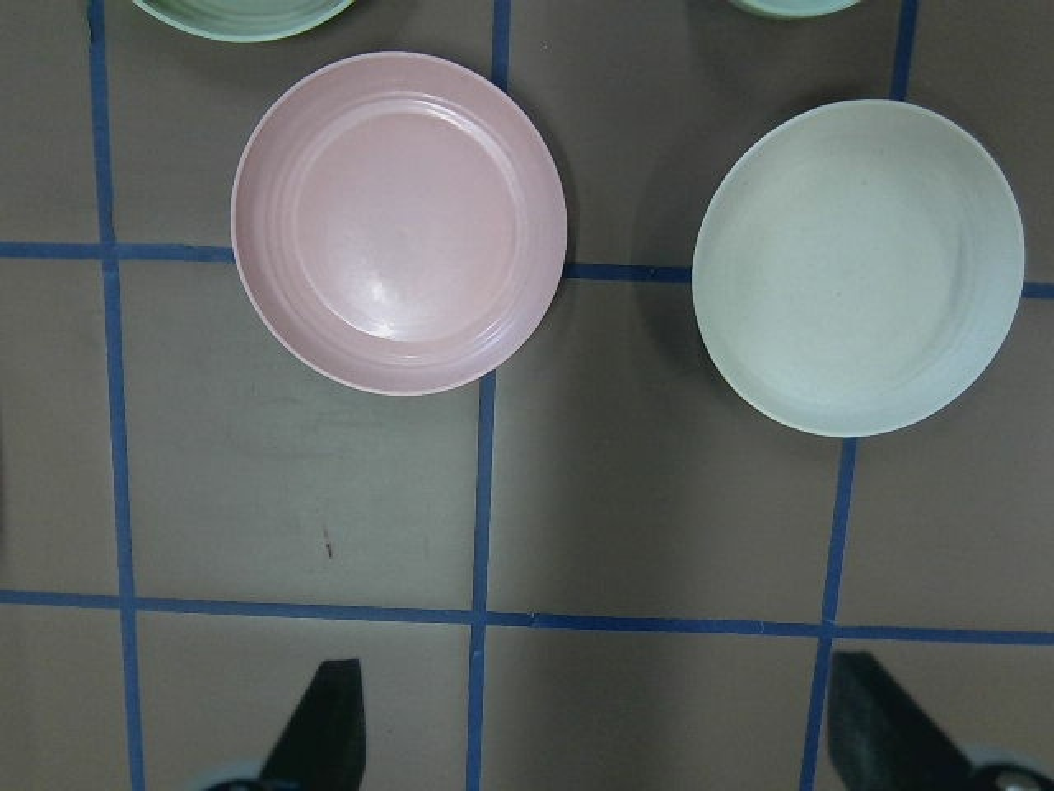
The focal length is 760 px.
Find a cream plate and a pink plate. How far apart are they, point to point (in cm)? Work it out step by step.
Cream plate: at (852, 269), depth: about 47.6 cm
Pink plate: at (399, 223), depth: about 47.5 cm
Offset across the image: about 28.4 cm
Depth offset = 47.6 - 47.5 = 0.1 cm
Total distance = sqrt(offset across the image^2 + depth offset^2) = sqrt(28.4^2 + 0.1^2) = 28.4 cm
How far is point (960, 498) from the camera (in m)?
0.512
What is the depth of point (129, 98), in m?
0.463
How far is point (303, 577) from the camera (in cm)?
52.1
